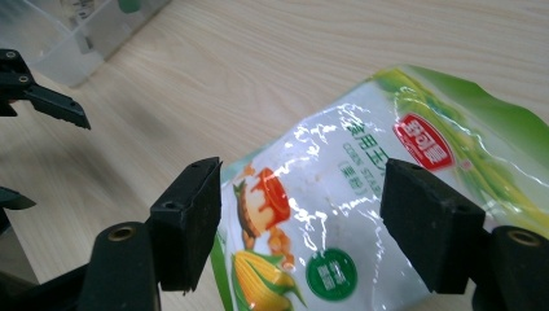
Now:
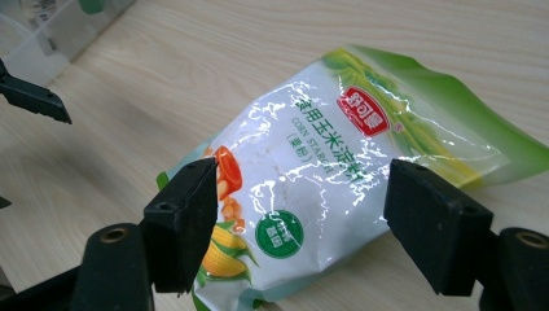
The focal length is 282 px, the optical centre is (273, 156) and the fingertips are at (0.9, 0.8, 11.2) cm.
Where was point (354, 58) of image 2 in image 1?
[413, 82]
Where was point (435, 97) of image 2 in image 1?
[510, 134]
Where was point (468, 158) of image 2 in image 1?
out of view
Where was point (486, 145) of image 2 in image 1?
out of view
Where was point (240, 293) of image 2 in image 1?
out of view
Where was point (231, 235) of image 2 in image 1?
[278, 270]
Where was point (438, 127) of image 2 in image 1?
[516, 170]
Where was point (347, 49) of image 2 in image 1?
[404, 71]
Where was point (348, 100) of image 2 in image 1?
[406, 128]
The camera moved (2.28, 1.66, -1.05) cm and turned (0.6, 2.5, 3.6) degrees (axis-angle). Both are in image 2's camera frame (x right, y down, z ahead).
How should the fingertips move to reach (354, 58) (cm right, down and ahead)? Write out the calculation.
In image 1: (413, 82)
Lens distortion: small
Without the rotation = (413, 82) rotated by (-0.6, -2.5, -3.6) degrees = (393, 79)
Disparity in x = 393 - 354 = 39 px
Pixels from centre = 393 - 273 = 120 px
Depth = (focal length * move right - pixels from centre * move ahead) / disparity = (282 * 2.28 - 120 * (-1.05)) / 39 = (642.96 - (-126)) / 39 = 768.96 / 39 = 19.7 cm
Right of the camera = (x - centre x) * depth / focal length = (354 - 273) * 19.7 / 282 = 5.7 cm
Down from the camera = (y - centre y) * depth / focal length = (58 - 156) * 19.7 / 282 = -6.8 cm
Offset = (right, down, depth) - fingertips = (5.7, -6.8, 19.7) - (0.9, 0.8, 11.2) = (4.8, -7.6, 8.5) cm
If I closed now, would that point be between the fingertips? no
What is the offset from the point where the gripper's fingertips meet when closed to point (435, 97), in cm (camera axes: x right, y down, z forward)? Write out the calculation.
In image 1: (510, 134)
Lens distortion: small
Without the rotation = (510, 134) rotated by (-0.6, -2.5, -3.6) degrees = (488, 124)
Disparity in x = 488 - 435 = 53 px
Pixels from centre = 488 - 273 = 215 px
Depth = (focal length * move right - pixels from centre * move ahead) / disparity = (282 * 2.28 - 215 * (-1.05)) / 53 = (642.96 - (-225.75)) / 53 = 868.71 / 53 = 16.4 cm
Right of the camera = (x - centre x) * depth / focal length = (435 - 273) * 16.4 / 282 = 9.4 cm
Down from the camera = (y - centre y) * depth / focal length = (97 - 156) * 16.4 / 282 = -3.4 cm
Offset = (right, down, depth) - fingertips = (9.4, -3.4, 16.4) - (0.9, 0.8, 11.2) = (8.5, -4.2, 5.2) cm
If I closed now, would that point be between the fingertips? no
